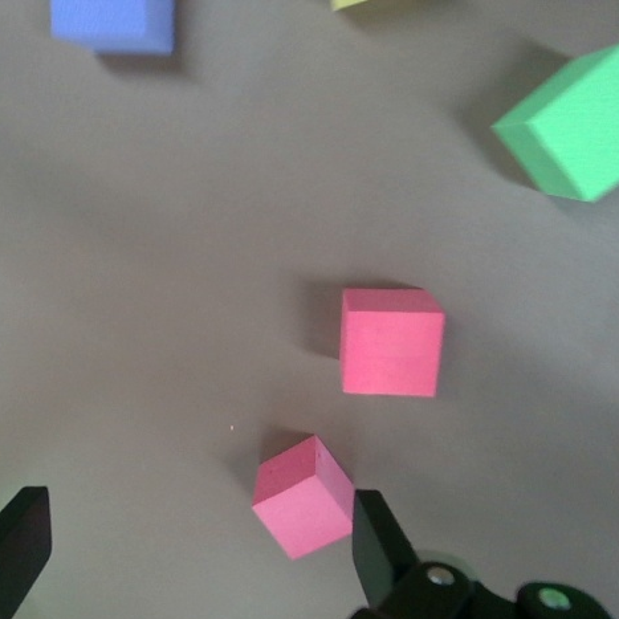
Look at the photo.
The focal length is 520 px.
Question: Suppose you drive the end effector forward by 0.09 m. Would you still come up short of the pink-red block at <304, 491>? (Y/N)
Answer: Y

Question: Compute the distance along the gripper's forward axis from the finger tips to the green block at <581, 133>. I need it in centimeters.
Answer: 13.5

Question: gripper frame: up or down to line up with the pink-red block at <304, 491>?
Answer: down

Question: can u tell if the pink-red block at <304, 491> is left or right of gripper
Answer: right

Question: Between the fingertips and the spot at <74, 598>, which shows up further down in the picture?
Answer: the spot at <74, 598>

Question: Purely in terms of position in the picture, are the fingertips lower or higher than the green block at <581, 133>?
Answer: lower

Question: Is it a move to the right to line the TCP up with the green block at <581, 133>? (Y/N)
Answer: Y

